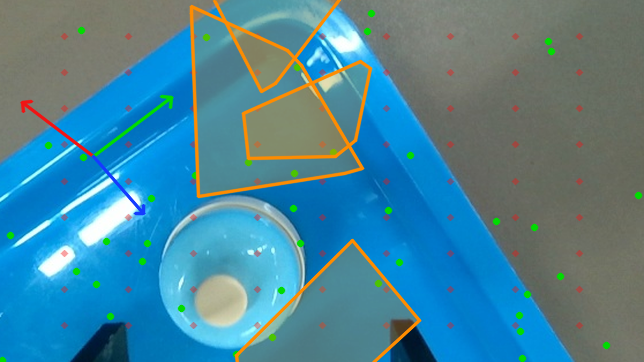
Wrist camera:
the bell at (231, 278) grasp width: 5.9 cm.
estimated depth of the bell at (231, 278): 16.5 cm.
